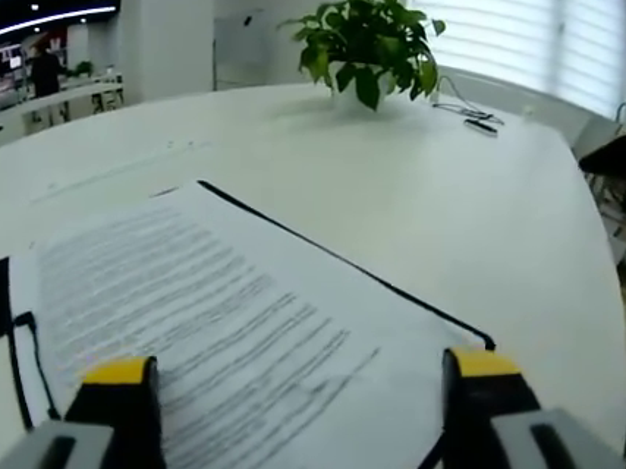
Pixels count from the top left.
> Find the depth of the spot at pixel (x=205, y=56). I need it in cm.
243.1 cm
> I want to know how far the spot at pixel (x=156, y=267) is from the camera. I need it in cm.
18.5 cm
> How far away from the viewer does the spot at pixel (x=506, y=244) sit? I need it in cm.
25.4 cm
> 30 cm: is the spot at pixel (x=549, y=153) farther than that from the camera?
Yes
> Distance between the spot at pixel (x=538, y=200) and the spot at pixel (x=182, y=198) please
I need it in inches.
17.9 in
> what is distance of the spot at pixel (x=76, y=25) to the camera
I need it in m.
3.760 m
